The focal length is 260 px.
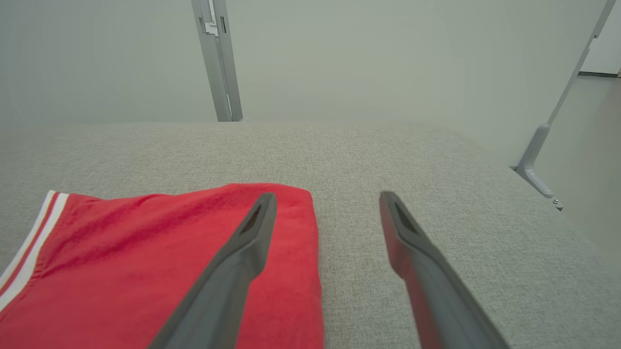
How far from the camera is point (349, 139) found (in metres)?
0.387

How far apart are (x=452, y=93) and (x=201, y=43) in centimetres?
67.3

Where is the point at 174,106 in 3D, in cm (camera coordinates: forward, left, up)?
(69.7, 36.4, 18.1)

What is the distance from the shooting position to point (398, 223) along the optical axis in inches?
3.50

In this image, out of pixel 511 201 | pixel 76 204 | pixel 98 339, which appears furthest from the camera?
pixel 511 201

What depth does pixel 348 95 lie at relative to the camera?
70.5 cm

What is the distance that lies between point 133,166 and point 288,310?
0.879 feet

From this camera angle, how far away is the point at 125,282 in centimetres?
17.3

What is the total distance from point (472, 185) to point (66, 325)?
1.275 ft

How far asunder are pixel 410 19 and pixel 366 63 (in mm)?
138

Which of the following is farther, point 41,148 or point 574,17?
point 574,17

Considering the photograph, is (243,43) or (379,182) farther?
(243,43)

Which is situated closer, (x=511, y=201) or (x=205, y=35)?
(x=511, y=201)

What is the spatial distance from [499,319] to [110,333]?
258mm

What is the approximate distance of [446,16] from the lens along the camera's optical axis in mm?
605

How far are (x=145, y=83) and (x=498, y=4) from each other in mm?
888

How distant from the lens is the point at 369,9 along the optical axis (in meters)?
0.589

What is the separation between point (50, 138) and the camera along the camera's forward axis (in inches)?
15.20

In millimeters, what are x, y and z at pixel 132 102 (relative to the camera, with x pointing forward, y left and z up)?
(680, 465, 190)

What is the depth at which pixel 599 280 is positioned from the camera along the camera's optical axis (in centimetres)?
20.9

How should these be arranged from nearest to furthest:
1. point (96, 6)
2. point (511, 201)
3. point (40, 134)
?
point (511, 201)
point (40, 134)
point (96, 6)

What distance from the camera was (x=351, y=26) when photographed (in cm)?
60.7

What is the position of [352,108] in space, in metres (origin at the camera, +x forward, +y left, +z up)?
(0.727, -0.120, 0.184)
